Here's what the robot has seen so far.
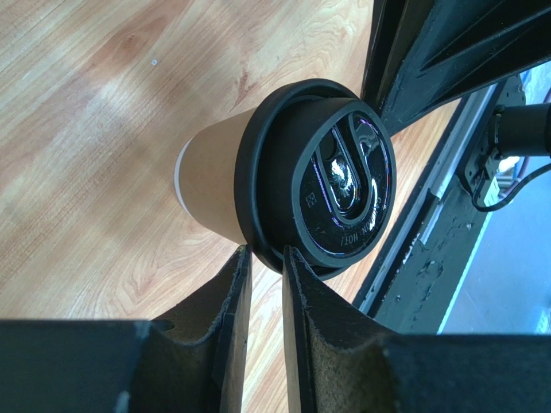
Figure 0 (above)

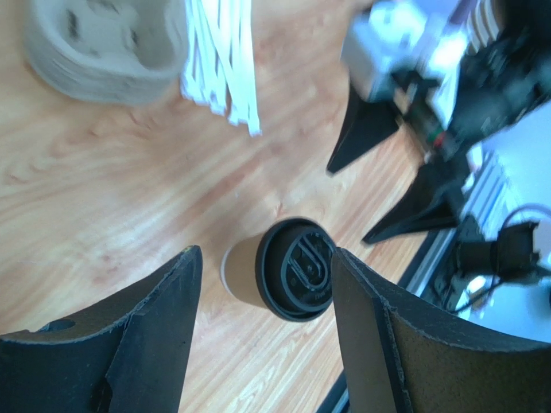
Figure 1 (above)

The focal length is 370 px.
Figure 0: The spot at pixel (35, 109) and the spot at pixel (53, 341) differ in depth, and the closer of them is the spot at pixel (53, 341).
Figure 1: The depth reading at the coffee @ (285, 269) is 30 centimeters.
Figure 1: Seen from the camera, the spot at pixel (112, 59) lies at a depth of 25 centimeters.
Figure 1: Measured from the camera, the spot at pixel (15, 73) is 29 centimeters away.
